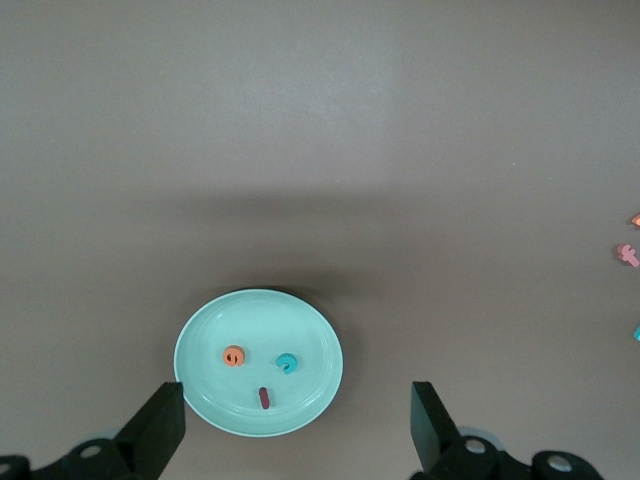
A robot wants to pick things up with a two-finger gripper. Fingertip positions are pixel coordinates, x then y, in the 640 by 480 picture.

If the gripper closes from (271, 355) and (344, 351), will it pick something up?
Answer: Yes

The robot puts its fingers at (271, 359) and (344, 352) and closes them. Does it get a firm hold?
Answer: Yes

